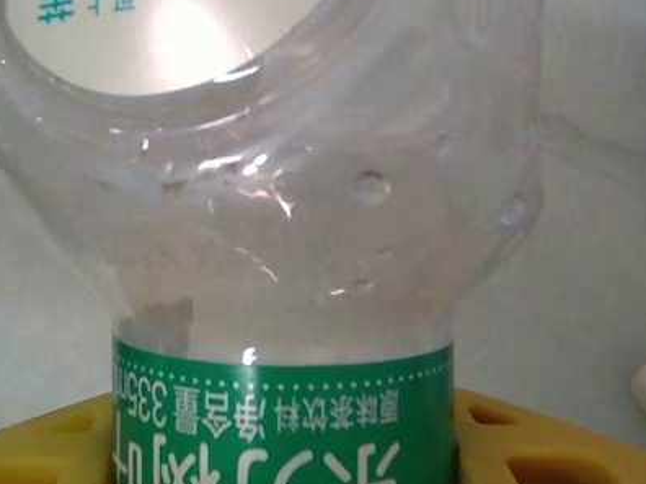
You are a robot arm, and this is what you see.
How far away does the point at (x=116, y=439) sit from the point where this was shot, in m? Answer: 0.07 m
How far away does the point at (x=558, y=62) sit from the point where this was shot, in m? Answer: 0.29 m
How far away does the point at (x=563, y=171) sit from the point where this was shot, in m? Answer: 0.27 m
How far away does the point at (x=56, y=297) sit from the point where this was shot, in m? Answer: 0.26 m
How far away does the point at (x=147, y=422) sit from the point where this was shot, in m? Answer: 0.07 m
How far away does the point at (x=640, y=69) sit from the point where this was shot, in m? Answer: 0.28 m
